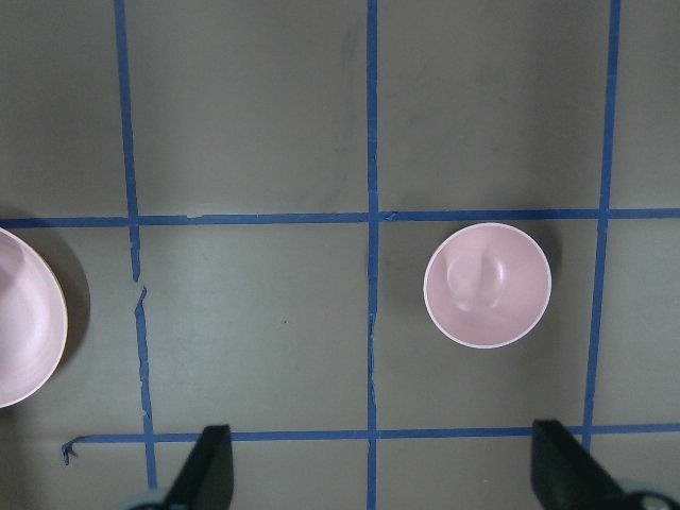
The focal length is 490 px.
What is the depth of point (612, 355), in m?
0.533
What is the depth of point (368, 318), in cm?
52.3
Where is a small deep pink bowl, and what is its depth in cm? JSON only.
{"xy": [487, 286], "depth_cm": 51.5}
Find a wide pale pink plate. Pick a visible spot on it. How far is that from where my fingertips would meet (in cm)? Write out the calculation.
Where the fingertips would meet: at (378, 434), depth ~ 16.0 cm
Wide pale pink plate: at (34, 321), depth ~ 51.4 cm
Forward = object depth - fingertip depth = 51.4 - 16.0 = 35.4 cm
Right of the fingertips ~ -33.3 cm
Down from the fingertips ~ 1.0 cm
Straight-line distance = sqrt(forward**2 + right**2 + down**2) = sqrt(35.4**2 + (-33.3)**2 + 1.0**2) = 48.6 cm
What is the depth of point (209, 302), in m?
0.517
